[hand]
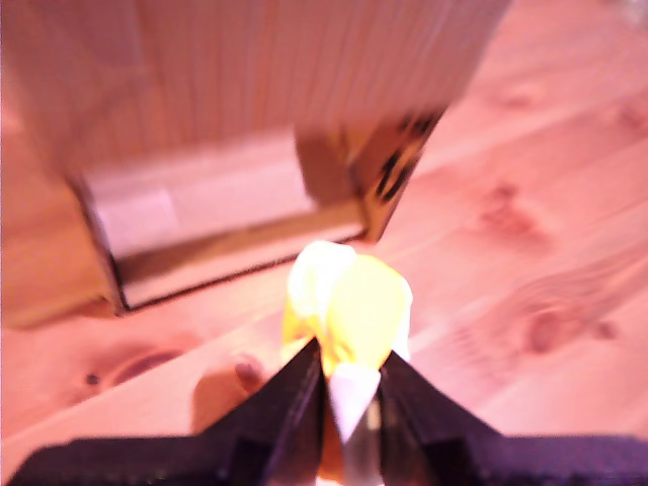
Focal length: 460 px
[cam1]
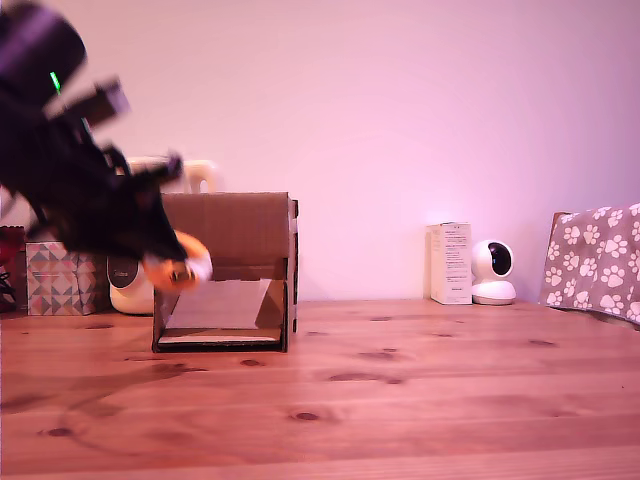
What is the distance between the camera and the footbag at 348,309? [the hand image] ~108 millimetres
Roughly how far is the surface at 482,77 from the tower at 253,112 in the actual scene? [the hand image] ~311 millimetres
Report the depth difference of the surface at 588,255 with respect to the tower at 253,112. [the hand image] ~162 millimetres
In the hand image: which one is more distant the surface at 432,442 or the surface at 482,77 the surface at 482,77
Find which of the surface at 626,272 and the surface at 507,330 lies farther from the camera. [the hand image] the surface at 626,272
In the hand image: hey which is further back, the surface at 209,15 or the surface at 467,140 the surface at 467,140
